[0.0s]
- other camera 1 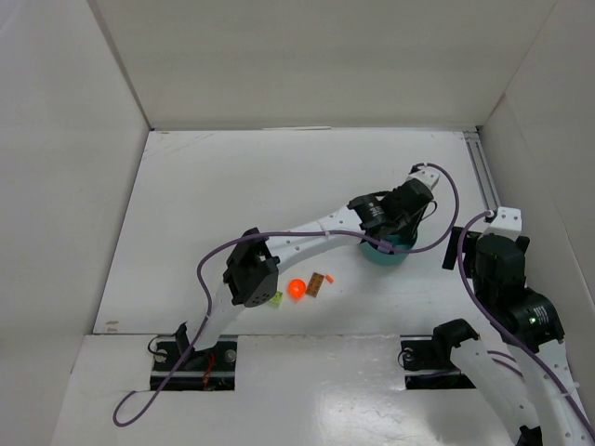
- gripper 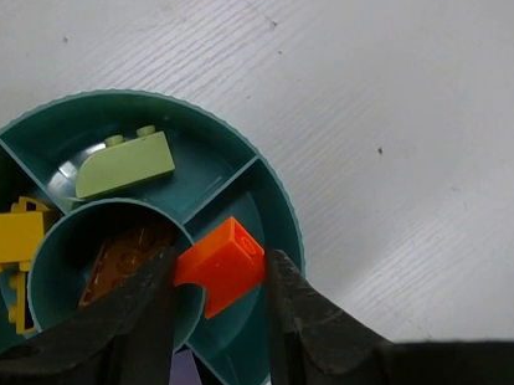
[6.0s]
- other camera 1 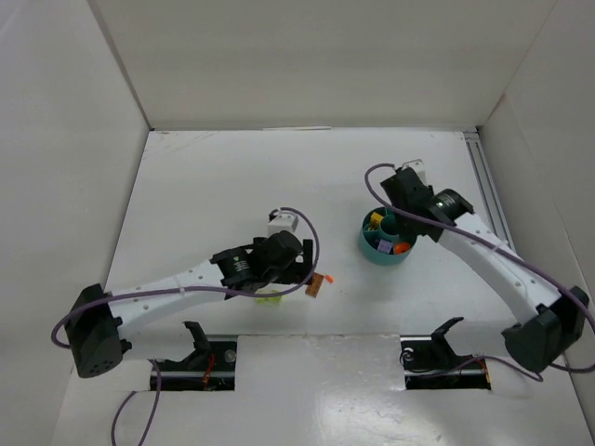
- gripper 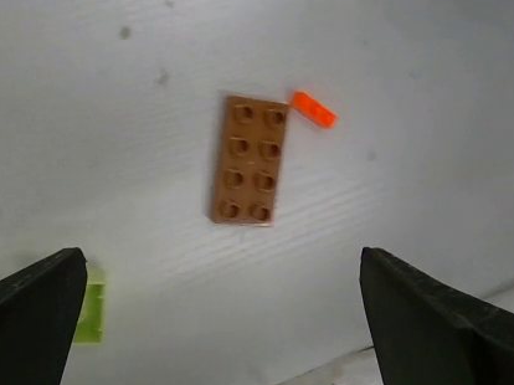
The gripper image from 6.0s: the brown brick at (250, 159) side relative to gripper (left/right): right
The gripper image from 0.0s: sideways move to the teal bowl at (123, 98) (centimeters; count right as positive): -4.1
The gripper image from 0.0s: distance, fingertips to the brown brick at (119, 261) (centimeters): 9.4
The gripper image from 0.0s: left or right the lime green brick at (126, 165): left
